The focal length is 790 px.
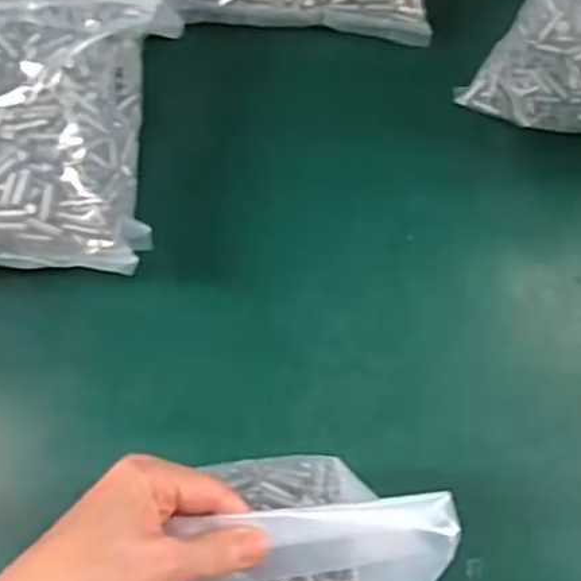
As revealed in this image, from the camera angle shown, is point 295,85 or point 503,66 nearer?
point 503,66

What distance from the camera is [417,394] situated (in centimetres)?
50.1

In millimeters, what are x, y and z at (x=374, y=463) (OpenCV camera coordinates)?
(52, 106, 493)

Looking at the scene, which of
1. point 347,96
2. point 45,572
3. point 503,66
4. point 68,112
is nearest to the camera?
point 45,572

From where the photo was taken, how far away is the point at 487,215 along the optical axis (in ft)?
1.734

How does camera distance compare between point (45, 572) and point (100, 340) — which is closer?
point (45, 572)

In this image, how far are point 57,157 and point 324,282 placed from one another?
184 mm

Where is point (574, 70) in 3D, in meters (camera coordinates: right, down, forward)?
(0.168, -0.129, 0.452)

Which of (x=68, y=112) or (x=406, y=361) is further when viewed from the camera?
(x=406, y=361)

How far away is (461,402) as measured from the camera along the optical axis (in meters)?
0.497

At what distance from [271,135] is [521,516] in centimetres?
29.9

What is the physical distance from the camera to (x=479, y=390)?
1.636 ft

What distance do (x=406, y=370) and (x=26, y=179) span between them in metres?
0.254

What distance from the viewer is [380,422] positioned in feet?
1.639

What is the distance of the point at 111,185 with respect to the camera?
47.5cm

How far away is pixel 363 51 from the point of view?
56.0 centimetres

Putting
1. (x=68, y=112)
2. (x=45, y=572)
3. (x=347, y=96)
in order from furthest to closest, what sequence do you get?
1. (x=347, y=96)
2. (x=68, y=112)
3. (x=45, y=572)

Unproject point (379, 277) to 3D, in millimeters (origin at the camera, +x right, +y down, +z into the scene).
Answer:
(59, -9, 522)

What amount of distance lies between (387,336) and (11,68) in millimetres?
278

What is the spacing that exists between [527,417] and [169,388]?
0.743ft

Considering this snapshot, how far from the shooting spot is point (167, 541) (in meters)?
0.339

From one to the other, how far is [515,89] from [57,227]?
0.973 ft

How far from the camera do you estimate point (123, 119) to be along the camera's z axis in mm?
519
